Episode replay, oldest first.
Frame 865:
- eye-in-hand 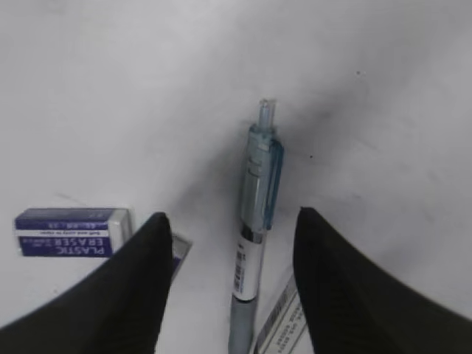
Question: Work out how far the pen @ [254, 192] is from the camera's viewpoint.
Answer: 15.1 cm

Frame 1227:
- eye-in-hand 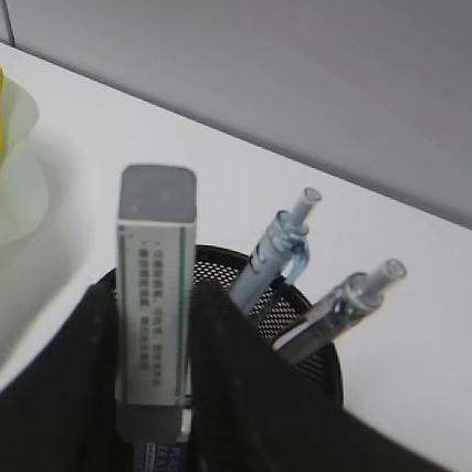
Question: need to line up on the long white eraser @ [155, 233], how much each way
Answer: Left 0.0 cm, up 2.5 cm

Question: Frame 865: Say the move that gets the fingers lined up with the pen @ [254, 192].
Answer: Right 0.9 cm, up 0.0 cm

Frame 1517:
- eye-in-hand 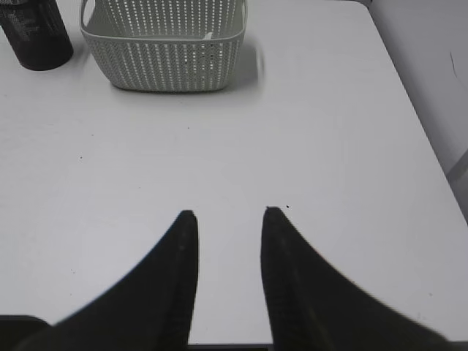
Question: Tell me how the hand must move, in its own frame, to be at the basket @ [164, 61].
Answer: Left 7.5 cm, up 0.3 cm, forward 35.1 cm

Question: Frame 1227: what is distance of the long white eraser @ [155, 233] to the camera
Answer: 10.6 cm

